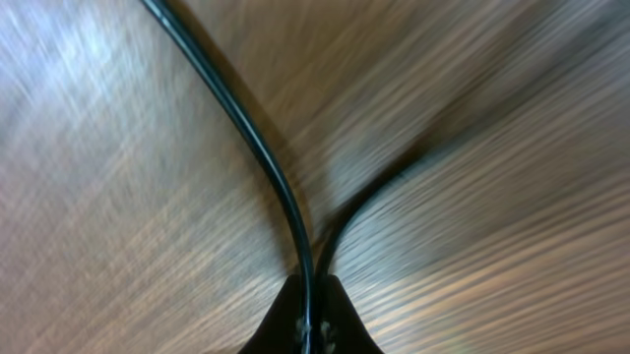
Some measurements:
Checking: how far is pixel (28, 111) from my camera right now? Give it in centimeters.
6.2 cm.
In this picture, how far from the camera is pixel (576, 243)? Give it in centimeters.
10.1 cm.
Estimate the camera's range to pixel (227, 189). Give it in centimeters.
7.8 cm.
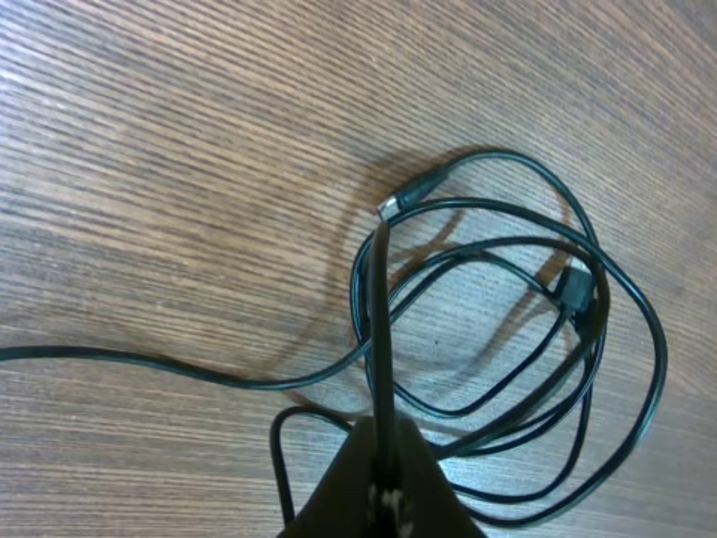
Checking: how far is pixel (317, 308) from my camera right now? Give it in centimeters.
18.0 cm.
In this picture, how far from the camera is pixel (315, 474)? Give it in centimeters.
20.6 cm.
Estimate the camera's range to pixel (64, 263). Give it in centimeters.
14.9 cm.
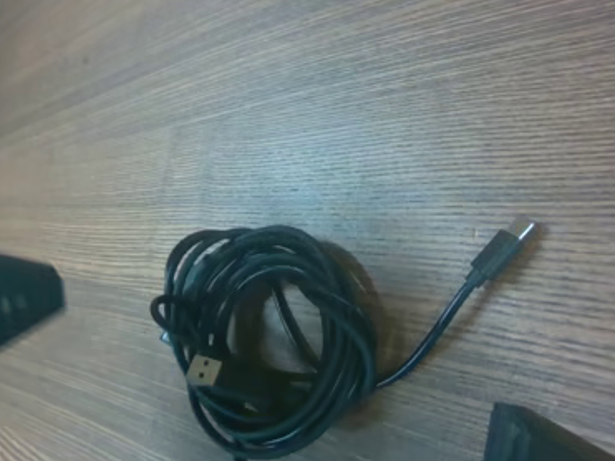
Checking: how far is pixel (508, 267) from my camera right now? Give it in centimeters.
18.9 cm.
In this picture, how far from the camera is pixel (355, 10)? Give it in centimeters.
25.7 cm.
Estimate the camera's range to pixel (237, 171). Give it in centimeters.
28.1 cm.
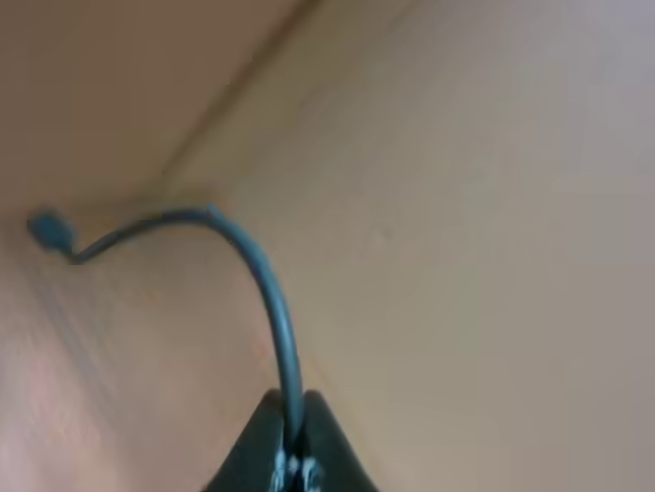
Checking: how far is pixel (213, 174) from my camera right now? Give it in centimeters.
53.0 cm.
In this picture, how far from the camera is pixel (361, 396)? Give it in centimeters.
58.2 cm.
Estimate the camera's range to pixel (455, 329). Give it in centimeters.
50.2 cm.
